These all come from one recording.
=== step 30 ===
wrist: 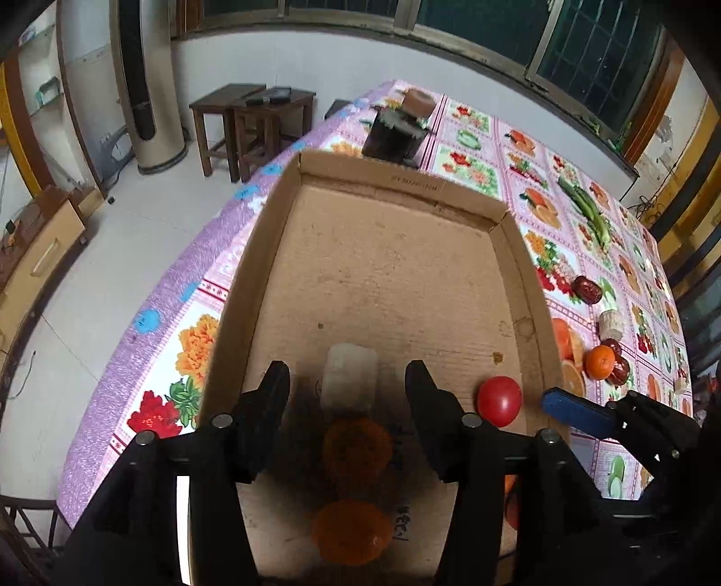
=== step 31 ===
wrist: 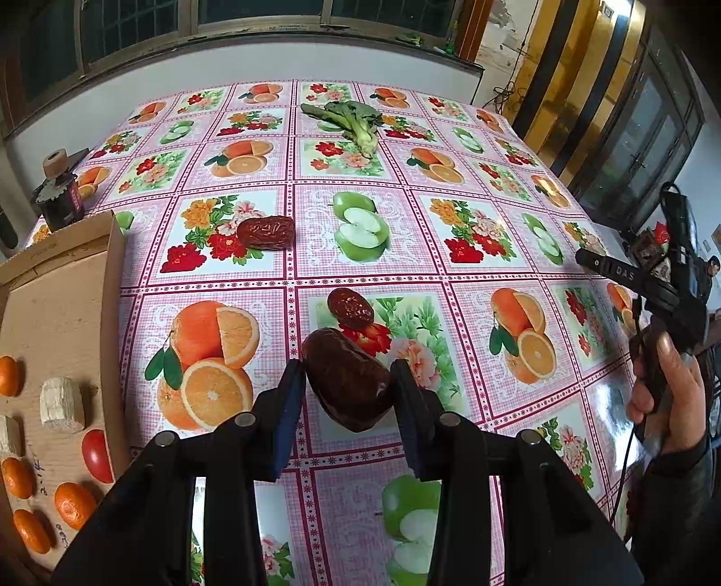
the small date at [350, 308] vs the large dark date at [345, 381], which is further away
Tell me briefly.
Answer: the small date
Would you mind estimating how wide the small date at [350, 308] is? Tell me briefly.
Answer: Probably around 2.3 cm.
